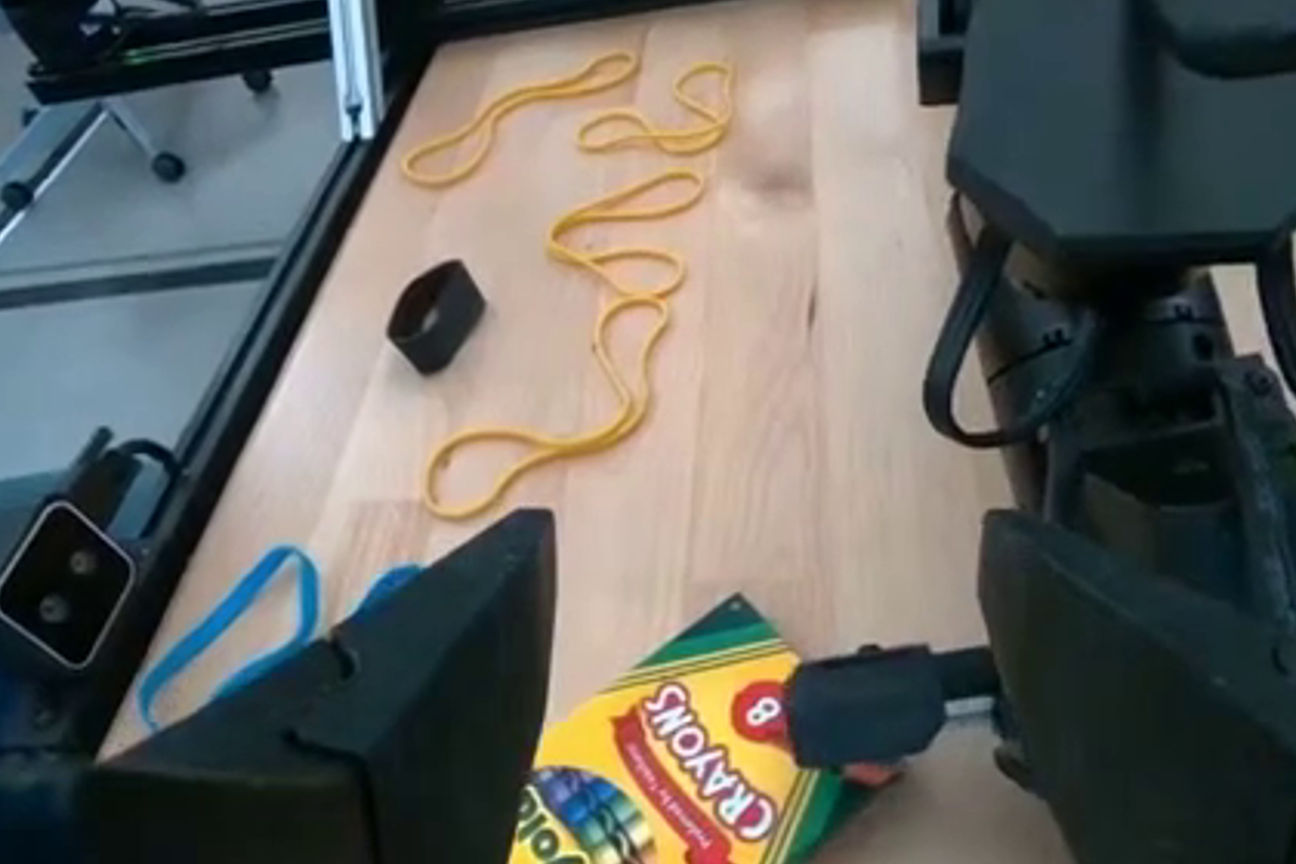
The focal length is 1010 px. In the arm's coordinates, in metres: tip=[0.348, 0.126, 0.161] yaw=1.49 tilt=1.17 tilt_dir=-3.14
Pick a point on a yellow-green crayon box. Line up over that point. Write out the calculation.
Yellow-green crayon box: pixel (674, 810)
Going straight down, the gripper lands: below the picture
Gap right in the picture ≈ -0.049 m
Gap up in the picture ≈ 0.045 m
Picture right, in the arm's axes = (cos(yaw), sin(yaw)) = (cos(1.49), sin(1.49)) = (0.081, 0.997)
Picture up, in the arm's axes = (-sin(yaw), cos(yaw)) = (-0.997, 0.081)
Move = gap right * picture right + gap up * picture up = -0.049 * (0.081, 0.997) + 0.045 * (-0.997, 0.081) = (-0.049, -0.045) m
New position = tip + move = (0.348, 0.126) + (-0.049, -0.045) = (0.299, 0.081) m
Length of the move = sqrt((-0.049)^2 + (-0.045)^2) = 0.067 m
Already lined up (within 0.02 m)? 0.067 >= 0.02, so no
